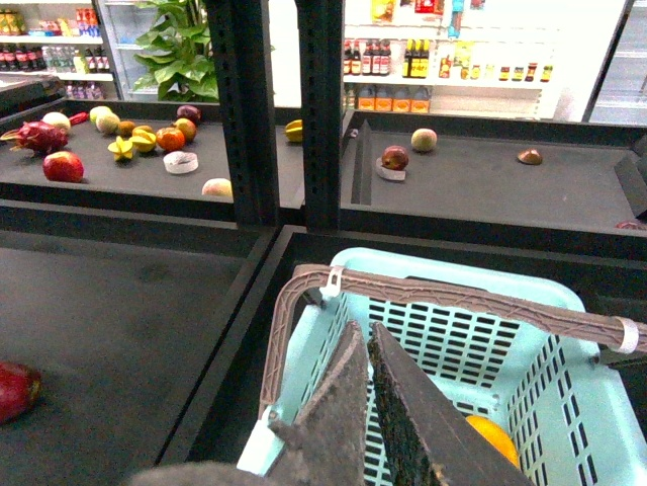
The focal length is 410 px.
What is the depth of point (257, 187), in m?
0.796
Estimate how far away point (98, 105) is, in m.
1.647
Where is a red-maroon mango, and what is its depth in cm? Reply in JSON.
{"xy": [15, 389], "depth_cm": 52.1}
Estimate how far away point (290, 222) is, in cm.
90.8
